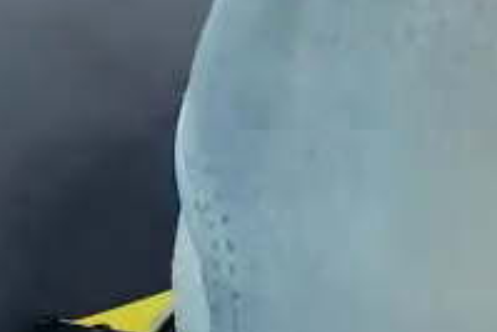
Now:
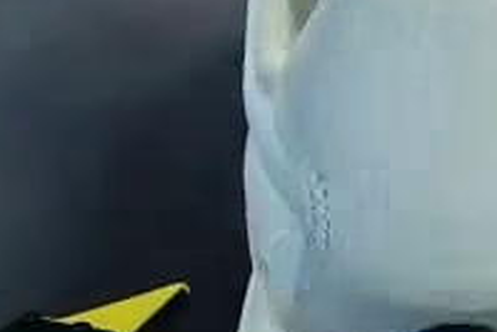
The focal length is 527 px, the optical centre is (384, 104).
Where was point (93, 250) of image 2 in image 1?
[44, 289]
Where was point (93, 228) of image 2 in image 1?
[47, 264]
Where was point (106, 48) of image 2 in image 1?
[82, 75]
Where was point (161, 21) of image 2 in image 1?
[143, 52]
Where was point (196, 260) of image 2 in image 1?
hidden
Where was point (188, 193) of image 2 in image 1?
[155, 234]
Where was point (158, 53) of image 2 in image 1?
[137, 84]
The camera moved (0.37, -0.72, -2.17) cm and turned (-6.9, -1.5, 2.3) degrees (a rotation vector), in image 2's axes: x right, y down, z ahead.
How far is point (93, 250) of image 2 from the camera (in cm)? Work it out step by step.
Same point in image 1: (44, 289)
Lens distortion: too large to triangulate
Depth by eye ≈ 16.4 cm
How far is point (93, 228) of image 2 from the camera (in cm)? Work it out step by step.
Same point in image 1: (47, 264)
Lens distortion: too large to triangulate
Depth by eye ≈ 17.2 cm
